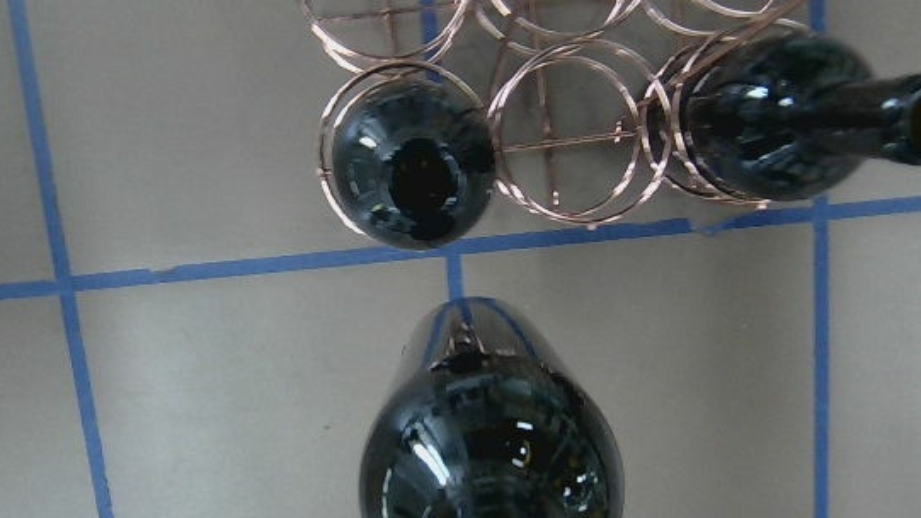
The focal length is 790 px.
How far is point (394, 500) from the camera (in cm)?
20.6
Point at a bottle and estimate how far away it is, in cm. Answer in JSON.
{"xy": [787, 111], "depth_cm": 31.6}
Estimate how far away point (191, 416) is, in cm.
51.0
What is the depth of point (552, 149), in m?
0.48
